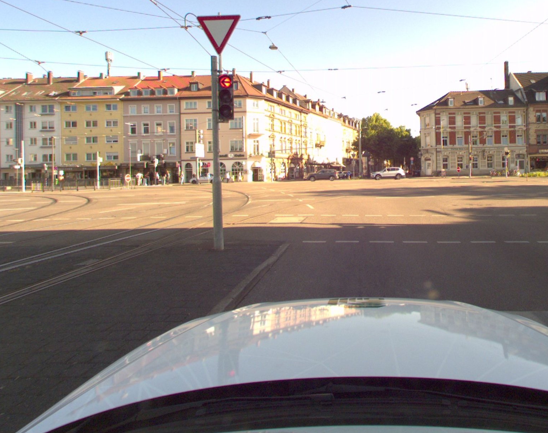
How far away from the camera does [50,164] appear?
6773cm

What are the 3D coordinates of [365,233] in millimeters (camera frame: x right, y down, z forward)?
(2100, 390, 7737)

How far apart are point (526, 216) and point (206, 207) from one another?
1143cm

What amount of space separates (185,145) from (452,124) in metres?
44.9

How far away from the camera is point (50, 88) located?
227 feet

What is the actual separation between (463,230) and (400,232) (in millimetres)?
1565

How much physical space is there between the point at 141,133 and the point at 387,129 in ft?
146

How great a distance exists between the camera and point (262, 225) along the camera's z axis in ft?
30.2

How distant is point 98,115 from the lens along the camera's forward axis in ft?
213

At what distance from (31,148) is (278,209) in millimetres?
69210

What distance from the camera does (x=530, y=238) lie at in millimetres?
6438

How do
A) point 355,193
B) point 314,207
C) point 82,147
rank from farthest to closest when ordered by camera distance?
point 82,147 > point 355,193 > point 314,207

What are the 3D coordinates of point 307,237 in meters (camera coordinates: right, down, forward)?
(0.79, 0.44, 7.70)

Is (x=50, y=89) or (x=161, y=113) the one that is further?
(x=50, y=89)

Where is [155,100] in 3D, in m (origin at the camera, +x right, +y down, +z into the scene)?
(-19.21, -19.52, 62.17)

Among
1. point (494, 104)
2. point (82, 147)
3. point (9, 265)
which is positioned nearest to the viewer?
point (9, 265)

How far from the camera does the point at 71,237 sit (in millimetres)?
9084

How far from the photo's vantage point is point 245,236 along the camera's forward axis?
25.9 ft

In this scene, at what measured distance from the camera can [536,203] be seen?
11583 mm

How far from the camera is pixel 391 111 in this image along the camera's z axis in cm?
2187

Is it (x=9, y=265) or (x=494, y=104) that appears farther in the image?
(x=494, y=104)

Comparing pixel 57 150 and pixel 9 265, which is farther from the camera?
pixel 57 150

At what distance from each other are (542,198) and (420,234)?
33.0ft
